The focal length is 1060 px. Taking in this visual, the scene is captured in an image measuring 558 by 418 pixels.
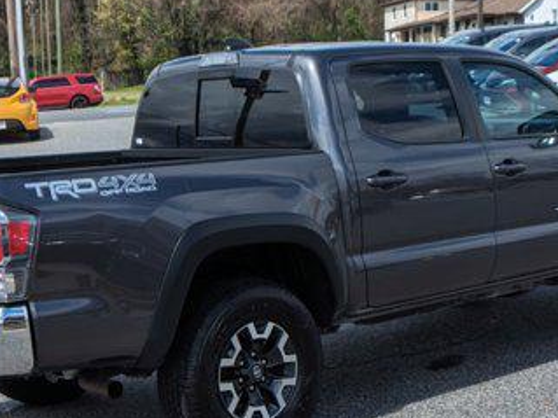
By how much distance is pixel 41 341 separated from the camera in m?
4.18

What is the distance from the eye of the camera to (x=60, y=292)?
13.8ft

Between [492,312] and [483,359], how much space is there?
1222mm

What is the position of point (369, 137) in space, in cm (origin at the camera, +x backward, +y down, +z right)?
(-533, -36, 46)

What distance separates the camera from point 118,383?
15.1 ft

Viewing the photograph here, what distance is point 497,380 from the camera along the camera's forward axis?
592 cm

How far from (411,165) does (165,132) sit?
60.1 inches

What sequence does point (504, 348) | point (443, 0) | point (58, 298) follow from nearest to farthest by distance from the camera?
1. point (58, 298)
2. point (504, 348)
3. point (443, 0)

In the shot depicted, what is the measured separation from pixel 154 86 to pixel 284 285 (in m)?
1.64

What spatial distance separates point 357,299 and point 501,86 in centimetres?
171

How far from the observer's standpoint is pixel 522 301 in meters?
7.81

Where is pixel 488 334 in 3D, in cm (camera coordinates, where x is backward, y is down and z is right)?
(-693, 82, 138)

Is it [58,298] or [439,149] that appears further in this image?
[439,149]

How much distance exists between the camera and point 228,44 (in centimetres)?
611

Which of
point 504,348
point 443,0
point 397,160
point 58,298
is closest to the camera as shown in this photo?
point 58,298

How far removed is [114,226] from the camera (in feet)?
14.2

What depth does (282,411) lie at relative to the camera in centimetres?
487

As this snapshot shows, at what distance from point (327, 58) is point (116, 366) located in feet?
6.31

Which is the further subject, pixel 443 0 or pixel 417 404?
pixel 443 0

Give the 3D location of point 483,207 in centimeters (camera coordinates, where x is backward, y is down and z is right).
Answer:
(-572, -1, 111)

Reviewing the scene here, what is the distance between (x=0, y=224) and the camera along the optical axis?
410cm

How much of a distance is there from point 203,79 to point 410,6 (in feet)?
239
